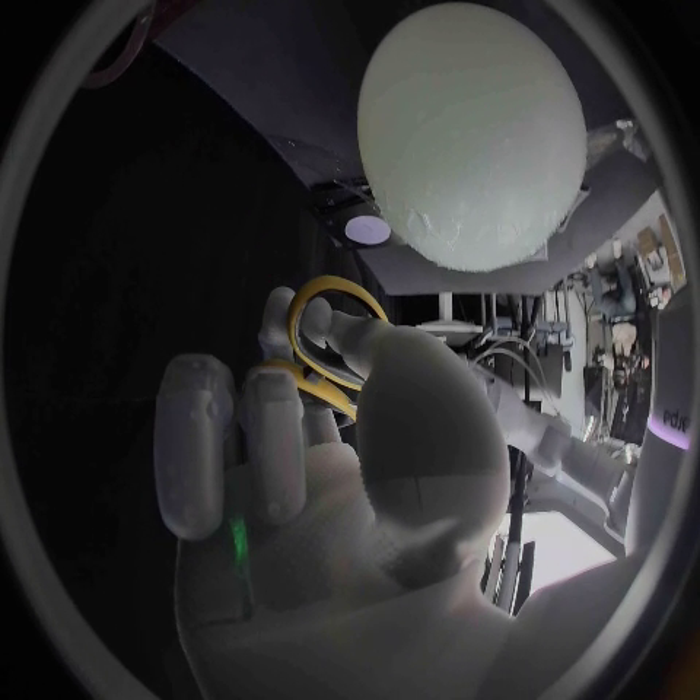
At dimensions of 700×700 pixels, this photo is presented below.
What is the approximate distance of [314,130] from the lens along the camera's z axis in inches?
6.88

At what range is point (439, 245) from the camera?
4.42 inches

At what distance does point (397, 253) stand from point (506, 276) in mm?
333

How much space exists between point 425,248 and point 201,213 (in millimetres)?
466

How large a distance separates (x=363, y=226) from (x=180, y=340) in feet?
1.389

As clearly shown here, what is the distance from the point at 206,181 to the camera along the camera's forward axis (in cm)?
31.1

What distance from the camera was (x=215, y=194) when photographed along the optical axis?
0.338 m

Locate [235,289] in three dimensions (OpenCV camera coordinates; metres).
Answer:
(-0.278, -0.123, 0.452)

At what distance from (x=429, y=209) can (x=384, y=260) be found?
396 mm

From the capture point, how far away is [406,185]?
9.6cm

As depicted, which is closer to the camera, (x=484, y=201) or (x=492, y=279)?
(x=484, y=201)

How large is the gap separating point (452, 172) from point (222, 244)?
19.36 inches

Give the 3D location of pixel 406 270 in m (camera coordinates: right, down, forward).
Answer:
(0.170, -0.173, 0.509)

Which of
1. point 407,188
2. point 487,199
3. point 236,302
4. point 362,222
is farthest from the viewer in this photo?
point 236,302

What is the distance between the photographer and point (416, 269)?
19.33 inches

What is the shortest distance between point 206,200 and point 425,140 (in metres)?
0.466

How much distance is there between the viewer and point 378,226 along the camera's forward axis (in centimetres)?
32.3

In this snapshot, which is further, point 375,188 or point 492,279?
point 492,279

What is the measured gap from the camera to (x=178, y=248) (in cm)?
31.2

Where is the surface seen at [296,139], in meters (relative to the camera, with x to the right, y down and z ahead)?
(-0.057, -0.204, 0.183)

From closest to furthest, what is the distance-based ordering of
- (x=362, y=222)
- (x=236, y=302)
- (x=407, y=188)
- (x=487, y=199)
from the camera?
(x=487, y=199), (x=407, y=188), (x=362, y=222), (x=236, y=302)

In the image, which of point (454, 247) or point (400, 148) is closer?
point (400, 148)

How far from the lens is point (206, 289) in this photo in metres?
0.388
